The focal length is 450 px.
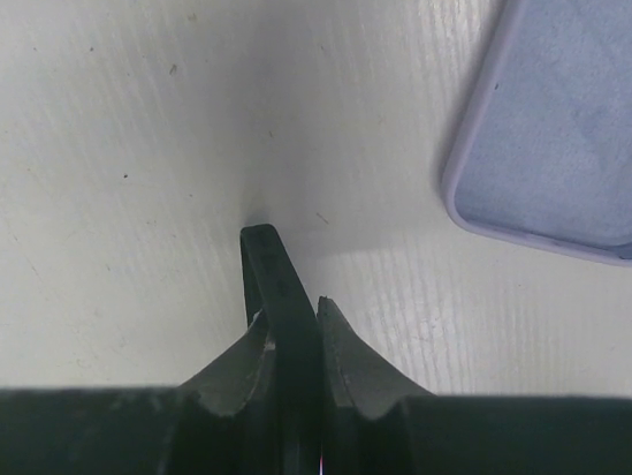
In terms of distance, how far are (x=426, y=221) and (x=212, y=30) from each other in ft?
0.31

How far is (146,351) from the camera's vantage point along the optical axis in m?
0.20

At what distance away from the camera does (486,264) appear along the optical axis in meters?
0.17

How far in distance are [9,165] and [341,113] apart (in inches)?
4.82

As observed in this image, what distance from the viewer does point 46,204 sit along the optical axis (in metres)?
0.17

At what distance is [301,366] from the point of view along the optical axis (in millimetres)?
99

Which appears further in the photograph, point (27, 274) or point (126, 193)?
point (27, 274)

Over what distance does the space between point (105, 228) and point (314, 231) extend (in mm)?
82

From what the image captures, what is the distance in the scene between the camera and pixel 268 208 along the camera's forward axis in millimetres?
163

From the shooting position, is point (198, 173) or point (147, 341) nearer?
point (198, 173)

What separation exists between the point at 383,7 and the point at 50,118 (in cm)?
11.5

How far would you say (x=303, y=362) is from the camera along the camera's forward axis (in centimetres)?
10.0

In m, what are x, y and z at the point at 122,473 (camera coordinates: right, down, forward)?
(-0.013, 0.016, 0.029)

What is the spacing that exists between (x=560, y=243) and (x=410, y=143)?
6.3cm

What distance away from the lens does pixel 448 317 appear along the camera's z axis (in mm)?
179

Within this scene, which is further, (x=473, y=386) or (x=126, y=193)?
(x=473, y=386)

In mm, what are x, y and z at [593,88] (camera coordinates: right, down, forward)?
(80, -43, 132)

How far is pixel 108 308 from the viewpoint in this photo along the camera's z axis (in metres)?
0.19

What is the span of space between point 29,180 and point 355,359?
0.471 ft

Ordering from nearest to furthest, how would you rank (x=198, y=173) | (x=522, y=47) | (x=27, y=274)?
(x=522, y=47), (x=198, y=173), (x=27, y=274)

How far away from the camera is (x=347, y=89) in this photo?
0.14 meters

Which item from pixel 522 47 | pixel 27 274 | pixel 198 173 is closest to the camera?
pixel 522 47

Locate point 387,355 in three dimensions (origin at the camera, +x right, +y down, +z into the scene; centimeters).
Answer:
(3.1, 5.1, 19.2)
